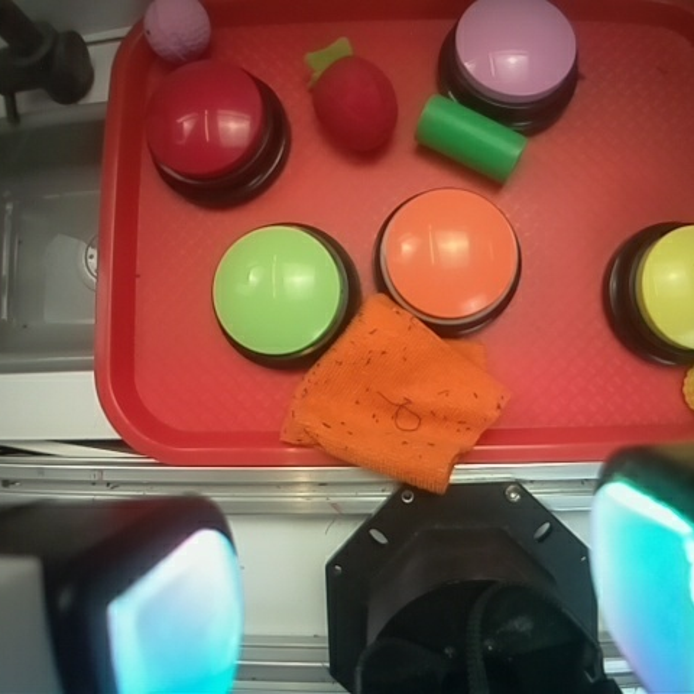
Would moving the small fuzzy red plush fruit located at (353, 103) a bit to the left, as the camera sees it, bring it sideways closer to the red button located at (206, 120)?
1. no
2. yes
2
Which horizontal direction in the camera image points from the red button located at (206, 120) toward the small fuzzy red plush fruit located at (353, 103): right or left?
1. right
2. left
1
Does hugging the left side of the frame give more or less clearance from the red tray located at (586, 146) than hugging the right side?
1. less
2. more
2
